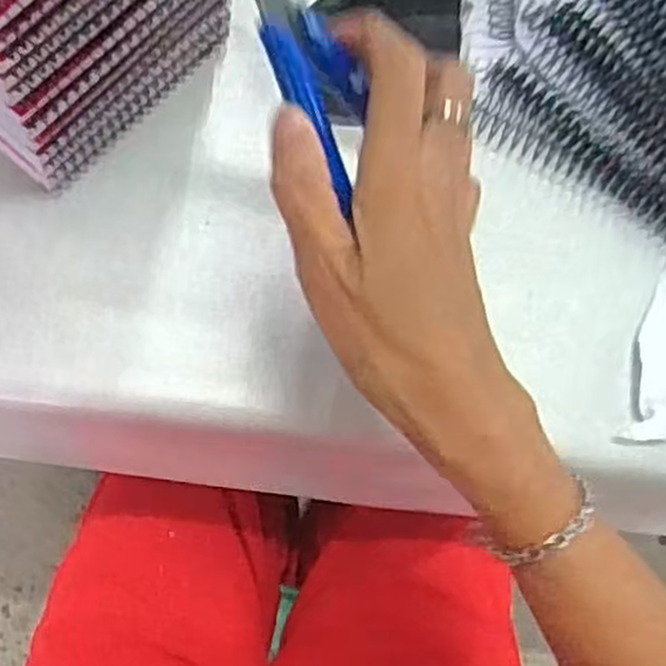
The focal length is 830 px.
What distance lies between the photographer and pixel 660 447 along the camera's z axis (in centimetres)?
41.3

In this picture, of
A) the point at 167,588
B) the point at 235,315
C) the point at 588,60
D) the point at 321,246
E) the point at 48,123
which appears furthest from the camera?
the point at 167,588

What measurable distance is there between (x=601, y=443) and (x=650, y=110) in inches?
6.89

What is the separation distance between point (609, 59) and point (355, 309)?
9.99 inches

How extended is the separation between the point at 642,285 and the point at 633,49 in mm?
124

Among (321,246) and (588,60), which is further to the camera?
(588,60)

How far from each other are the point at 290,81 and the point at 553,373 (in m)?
0.20

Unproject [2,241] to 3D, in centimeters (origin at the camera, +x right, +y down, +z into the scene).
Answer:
(-16.0, -4.3, 39.8)

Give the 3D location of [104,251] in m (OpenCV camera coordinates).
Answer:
(-0.111, -0.039, 0.403)

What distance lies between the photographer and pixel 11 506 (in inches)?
42.17

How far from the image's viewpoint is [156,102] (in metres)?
0.43

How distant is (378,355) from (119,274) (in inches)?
6.40

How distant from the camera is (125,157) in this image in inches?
16.60

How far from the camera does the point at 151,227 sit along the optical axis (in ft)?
1.35

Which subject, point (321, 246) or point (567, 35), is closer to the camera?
point (321, 246)

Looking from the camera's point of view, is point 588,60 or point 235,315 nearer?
point 235,315

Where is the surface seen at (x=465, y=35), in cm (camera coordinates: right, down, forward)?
(6.5, -14.8, 45.6)

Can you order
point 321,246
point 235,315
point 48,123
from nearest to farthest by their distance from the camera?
point 321,246 < point 48,123 < point 235,315

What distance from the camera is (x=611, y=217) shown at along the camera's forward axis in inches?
17.92

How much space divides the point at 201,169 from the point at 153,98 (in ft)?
0.13

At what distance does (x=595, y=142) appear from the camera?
45.5cm

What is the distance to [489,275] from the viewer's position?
0.44 m

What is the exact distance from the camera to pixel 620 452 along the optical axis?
0.41m
